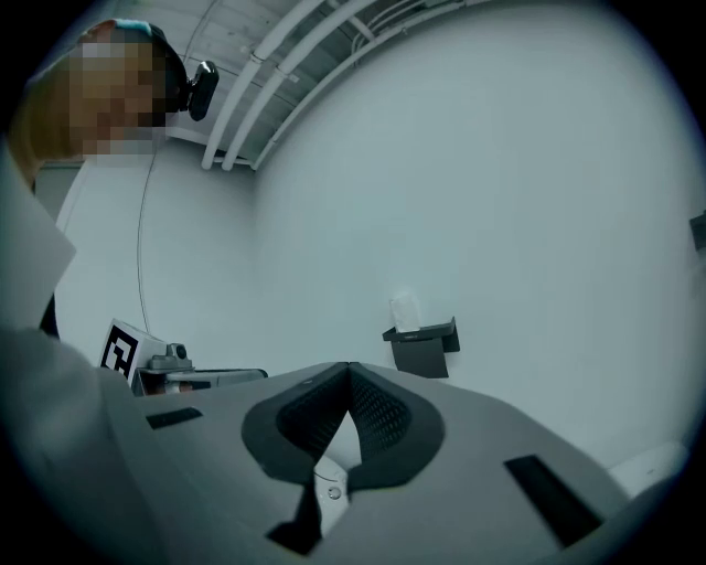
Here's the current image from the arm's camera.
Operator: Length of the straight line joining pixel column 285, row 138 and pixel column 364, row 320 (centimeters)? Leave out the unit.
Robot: 148.9
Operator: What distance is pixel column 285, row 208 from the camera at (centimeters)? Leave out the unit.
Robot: 95.1
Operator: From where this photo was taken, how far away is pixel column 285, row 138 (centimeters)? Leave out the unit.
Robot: 105.2
